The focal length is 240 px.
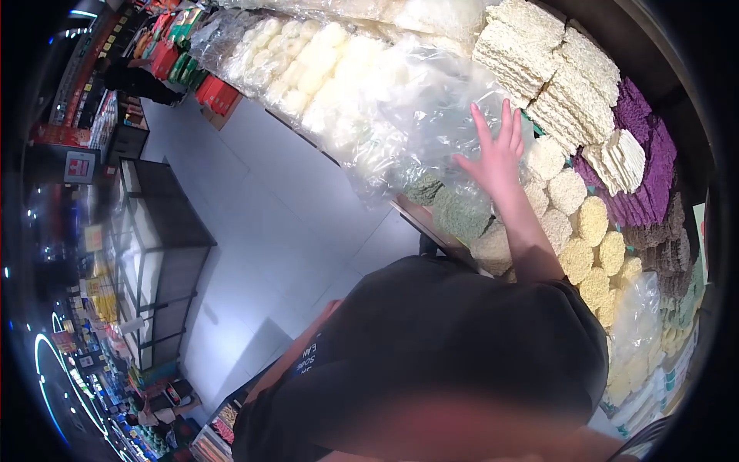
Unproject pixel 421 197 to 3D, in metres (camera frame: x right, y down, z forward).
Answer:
(0.152, -0.082, 0.580)

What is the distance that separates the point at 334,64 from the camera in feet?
1.952

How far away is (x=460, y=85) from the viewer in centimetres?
37.8

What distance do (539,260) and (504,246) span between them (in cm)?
14.4

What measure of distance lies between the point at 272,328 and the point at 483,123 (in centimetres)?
186.6

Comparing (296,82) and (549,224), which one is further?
(296,82)

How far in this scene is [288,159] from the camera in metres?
1.633

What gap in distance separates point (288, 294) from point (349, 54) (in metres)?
1.552

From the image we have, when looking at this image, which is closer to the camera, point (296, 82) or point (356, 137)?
point (356, 137)

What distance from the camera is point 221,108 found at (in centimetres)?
157.9

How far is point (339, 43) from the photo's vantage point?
1.876ft

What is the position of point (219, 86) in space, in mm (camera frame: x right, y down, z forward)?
(-1238, -1247, 1493)

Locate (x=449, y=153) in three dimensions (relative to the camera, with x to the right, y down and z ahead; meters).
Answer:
(0.190, -0.164, 0.469)

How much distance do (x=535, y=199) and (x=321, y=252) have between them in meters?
1.356

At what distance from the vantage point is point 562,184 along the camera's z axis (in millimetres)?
405

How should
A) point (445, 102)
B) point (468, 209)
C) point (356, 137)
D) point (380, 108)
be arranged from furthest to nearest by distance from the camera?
point (356, 137)
point (468, 209)
point (380, 108)
point (445, 102)

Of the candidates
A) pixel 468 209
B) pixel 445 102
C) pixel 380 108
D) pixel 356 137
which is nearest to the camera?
pixel 445 102

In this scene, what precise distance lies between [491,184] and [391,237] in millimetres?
1076

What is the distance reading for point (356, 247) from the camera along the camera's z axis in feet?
4.967

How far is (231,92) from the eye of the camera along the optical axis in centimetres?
154.8

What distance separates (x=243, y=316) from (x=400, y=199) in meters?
1.763

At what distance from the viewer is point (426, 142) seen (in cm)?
46.5
